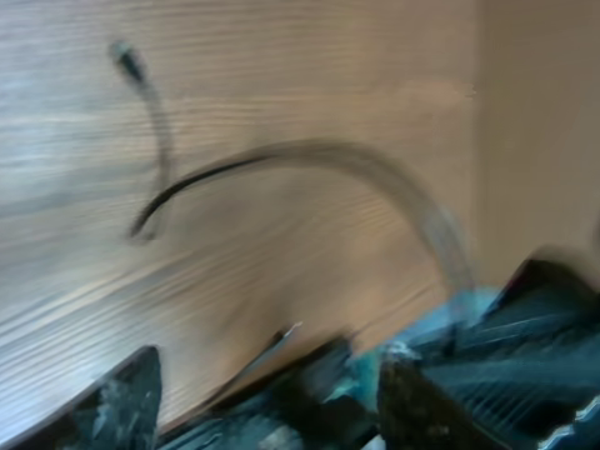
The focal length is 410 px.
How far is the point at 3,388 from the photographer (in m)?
0.350

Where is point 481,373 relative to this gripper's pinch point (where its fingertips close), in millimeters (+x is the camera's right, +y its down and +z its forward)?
(72, 19, 54)

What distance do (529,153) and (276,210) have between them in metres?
0.526

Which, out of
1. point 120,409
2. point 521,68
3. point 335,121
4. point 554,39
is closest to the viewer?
point 120,409

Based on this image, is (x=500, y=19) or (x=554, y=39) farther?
(x=500, y=19)

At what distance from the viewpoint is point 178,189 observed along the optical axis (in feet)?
1.434

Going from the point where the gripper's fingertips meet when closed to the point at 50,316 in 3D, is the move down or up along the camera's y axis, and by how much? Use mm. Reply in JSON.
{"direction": "down", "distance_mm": 53}

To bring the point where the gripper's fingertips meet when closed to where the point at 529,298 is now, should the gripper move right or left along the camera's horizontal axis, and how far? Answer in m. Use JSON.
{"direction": "right", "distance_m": 0.102}

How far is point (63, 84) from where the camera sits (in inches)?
13.78

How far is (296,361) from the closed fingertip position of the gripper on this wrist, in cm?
52.2

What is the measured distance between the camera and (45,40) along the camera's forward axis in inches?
13.26

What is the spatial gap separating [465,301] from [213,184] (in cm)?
69.8

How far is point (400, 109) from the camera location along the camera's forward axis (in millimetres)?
670

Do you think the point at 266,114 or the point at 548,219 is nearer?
the point at 266,114

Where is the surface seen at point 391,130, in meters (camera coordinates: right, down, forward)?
(0.146, -0.152, 0.663)

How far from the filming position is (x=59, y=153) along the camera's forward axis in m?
0.356

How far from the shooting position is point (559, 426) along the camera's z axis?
16.0 cm

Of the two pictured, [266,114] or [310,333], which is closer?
[266,114]

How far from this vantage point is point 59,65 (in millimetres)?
346

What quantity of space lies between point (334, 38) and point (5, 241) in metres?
0.462

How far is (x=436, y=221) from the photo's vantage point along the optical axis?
789 millimetres

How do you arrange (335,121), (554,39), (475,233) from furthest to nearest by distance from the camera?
(475,233) > (554,39) > (335,121)

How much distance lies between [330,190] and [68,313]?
368 mm

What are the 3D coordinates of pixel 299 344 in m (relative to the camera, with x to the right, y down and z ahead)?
(-0.002, 0.174, 0.592)

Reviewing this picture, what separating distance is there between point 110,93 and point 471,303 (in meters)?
0.850

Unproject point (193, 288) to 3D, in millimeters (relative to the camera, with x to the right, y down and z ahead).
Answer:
(-125, 73, 465)

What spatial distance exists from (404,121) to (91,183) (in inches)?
19.59
